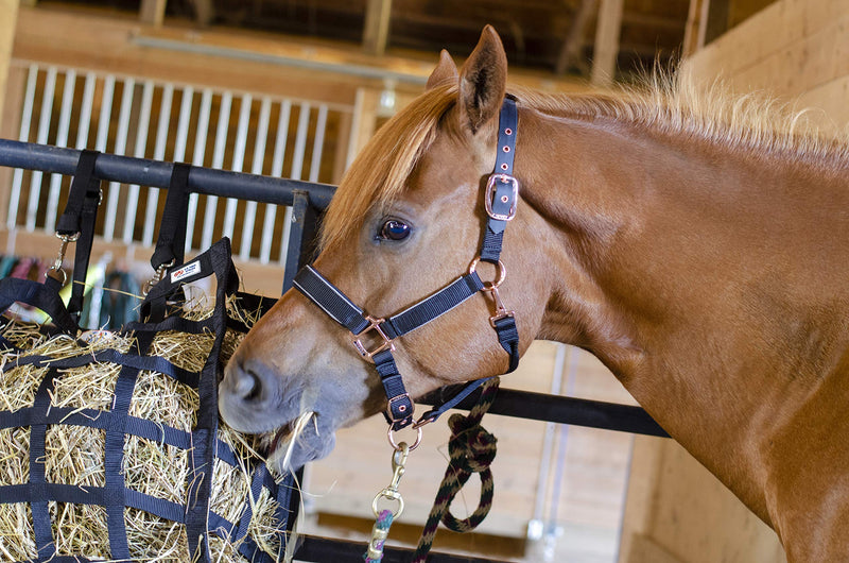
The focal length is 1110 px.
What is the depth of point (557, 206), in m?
1.440
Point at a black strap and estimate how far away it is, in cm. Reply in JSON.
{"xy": [82, 224], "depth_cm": 157.1}
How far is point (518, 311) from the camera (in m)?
1.441
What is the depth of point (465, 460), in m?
1.597
